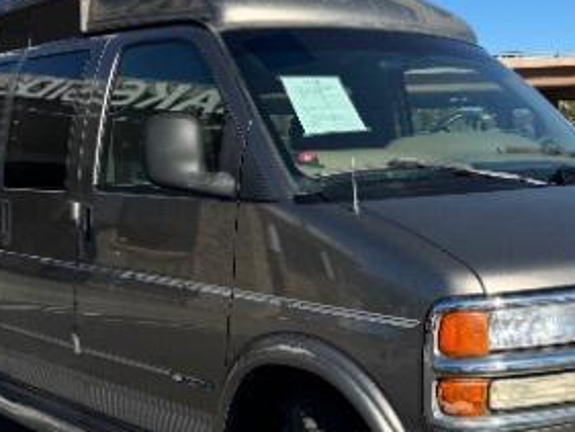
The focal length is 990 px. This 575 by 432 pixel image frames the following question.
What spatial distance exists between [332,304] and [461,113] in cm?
137

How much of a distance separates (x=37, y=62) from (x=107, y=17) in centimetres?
63

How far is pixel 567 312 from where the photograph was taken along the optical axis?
2.90 m

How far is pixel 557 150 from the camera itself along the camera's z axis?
4.10 m

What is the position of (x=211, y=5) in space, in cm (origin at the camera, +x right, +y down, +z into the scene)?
(-29, -81, 393)

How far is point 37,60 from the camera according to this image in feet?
16.1

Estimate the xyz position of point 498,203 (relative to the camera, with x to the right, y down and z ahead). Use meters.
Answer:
(0.70, -0.04, 3.30)

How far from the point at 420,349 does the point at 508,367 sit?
10.1 inches

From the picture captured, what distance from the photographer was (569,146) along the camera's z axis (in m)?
4.22

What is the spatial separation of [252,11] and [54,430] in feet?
6.97

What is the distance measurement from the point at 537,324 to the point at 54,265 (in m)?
2.45

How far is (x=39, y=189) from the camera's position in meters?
4.66

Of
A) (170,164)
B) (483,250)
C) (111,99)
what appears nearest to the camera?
(483,250)

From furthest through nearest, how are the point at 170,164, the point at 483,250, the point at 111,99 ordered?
the point at 111,99
the point at 170,164
the point at 483,250

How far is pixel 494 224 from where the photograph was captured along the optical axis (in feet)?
10.2

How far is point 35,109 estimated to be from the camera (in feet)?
15.8

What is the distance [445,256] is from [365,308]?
0.96ft

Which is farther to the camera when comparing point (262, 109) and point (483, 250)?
point (262, 109)

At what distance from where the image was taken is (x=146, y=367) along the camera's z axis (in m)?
4.00

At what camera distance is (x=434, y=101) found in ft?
13.5

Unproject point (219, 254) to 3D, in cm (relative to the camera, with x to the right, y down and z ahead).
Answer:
(-24, 14, 356)

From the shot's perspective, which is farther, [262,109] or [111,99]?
[111,99]
